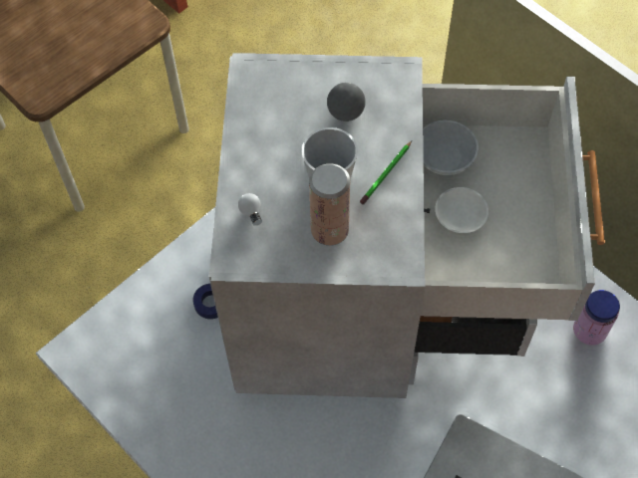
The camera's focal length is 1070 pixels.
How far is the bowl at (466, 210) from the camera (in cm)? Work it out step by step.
True span ~ 8.1 cm
Endpoints: (435, 210), (487, 210)
Span in pixels = 487 - 435 = 52 px
Depth = focal length * true span / span in pixels = 1070 * 8.1 / 52 = 166.7 cm
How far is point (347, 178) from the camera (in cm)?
137.2
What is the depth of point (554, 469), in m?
1.747
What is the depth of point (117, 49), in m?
2.657
